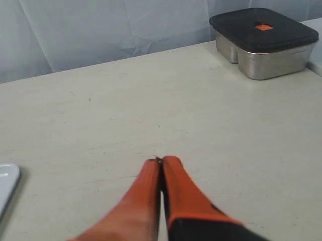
Q1. Side of the black lid seen at [262, 39] with respect to the end effector: left or right? Use a full sentence.
A1. In this image, the black lid seen at [262, 39] sits on the gripper's right.

Q2. How far forward along the tool axis does the black lid seen at [262, 39] sit relative to the gripper's fingertips in m? Use a full sentence.
A2. The approach depth from the fingertips to the black lid seen at [262, 39] is about 0.360m.

